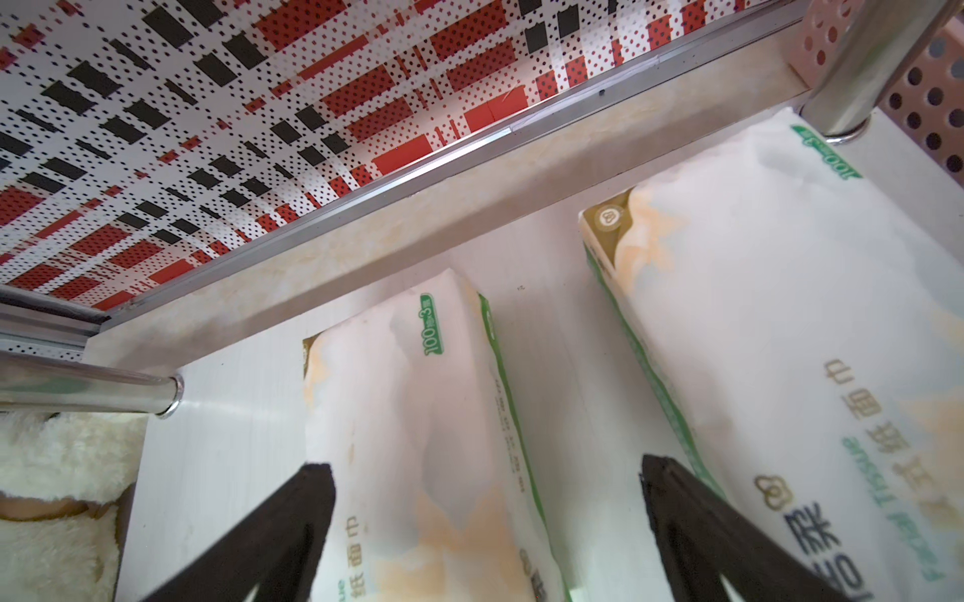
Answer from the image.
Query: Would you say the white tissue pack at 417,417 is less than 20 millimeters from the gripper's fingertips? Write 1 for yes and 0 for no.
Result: 0
